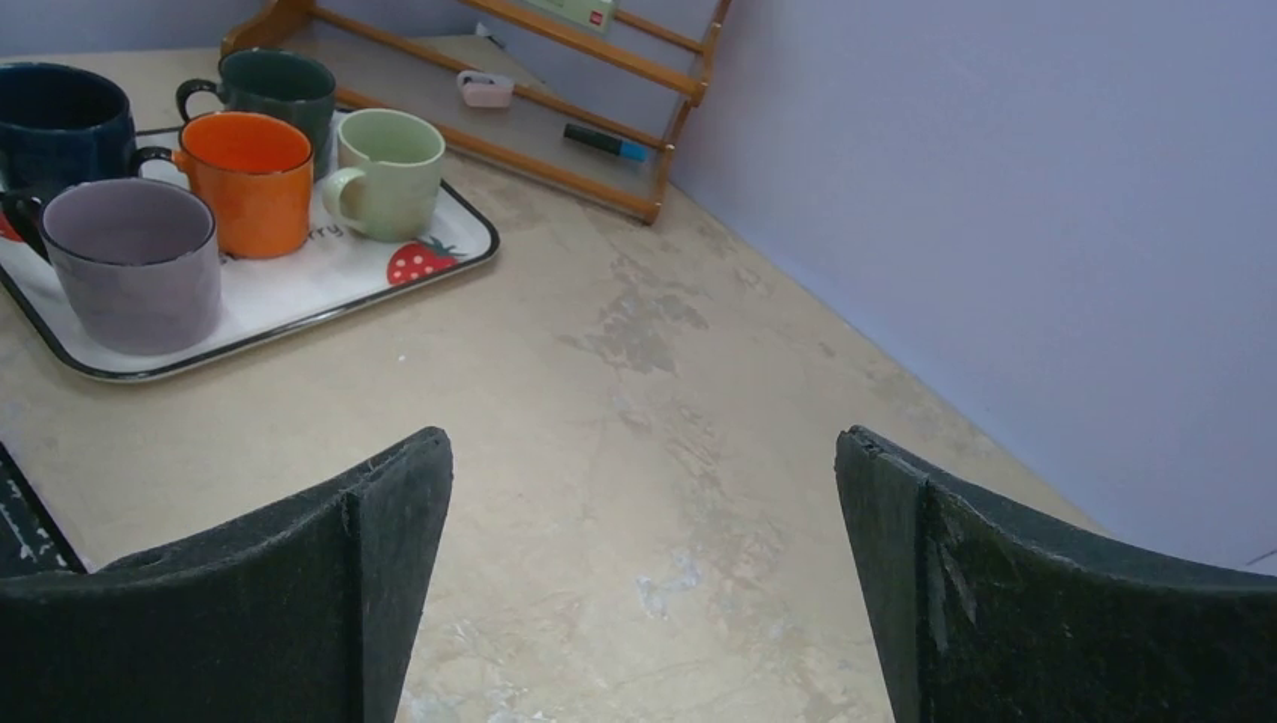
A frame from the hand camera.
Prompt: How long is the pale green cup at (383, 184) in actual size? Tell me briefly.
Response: Maybe 11.9 centimetres.

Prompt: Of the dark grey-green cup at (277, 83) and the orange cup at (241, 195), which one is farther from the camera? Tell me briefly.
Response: The dark grey-green cup is more distant.

